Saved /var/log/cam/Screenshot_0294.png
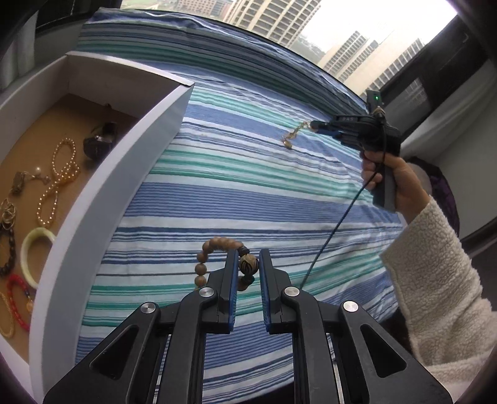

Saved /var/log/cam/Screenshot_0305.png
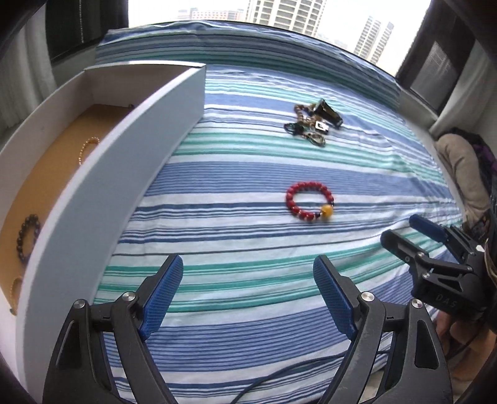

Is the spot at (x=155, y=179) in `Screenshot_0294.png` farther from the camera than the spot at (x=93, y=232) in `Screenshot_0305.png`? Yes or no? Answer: Yes
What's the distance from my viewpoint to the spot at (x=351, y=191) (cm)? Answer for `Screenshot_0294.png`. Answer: 46.5
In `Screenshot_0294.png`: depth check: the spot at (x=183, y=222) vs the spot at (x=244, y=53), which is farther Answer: spot at (x=244, y=53)
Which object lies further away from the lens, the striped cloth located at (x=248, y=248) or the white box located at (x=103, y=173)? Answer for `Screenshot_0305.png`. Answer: striped cloth
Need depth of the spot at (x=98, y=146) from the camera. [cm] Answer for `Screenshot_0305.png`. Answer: 12.2
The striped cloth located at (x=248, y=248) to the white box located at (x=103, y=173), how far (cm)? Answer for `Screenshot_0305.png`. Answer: 16.5
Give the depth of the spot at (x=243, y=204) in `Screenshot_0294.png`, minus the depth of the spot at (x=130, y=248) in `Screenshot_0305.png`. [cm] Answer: 11.9
